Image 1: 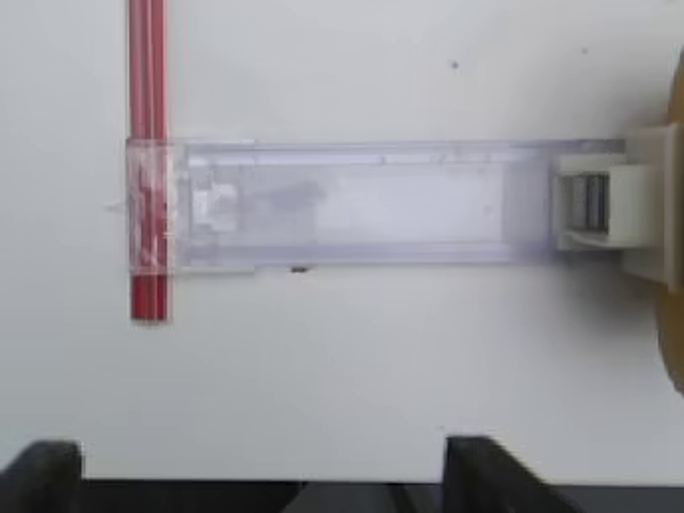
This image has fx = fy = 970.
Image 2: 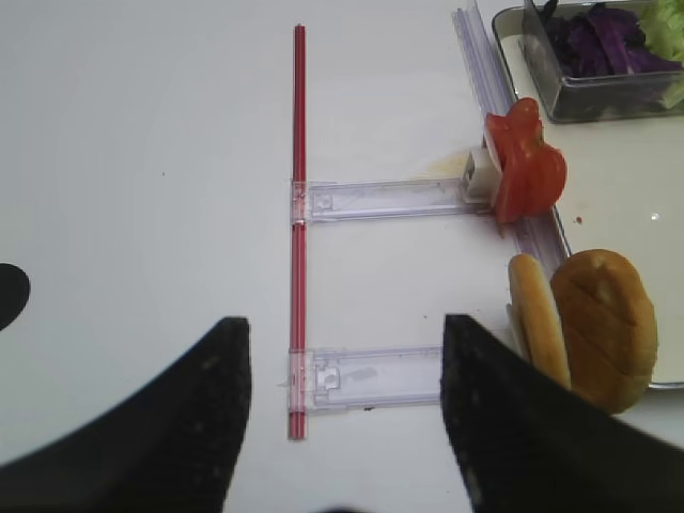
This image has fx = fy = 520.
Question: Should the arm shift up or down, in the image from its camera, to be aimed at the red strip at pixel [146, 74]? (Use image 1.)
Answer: up

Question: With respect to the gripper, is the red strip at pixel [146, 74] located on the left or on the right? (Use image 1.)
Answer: left

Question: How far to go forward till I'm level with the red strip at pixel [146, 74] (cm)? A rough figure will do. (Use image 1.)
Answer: 18

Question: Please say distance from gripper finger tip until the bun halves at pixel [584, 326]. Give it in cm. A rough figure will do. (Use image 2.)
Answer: 21

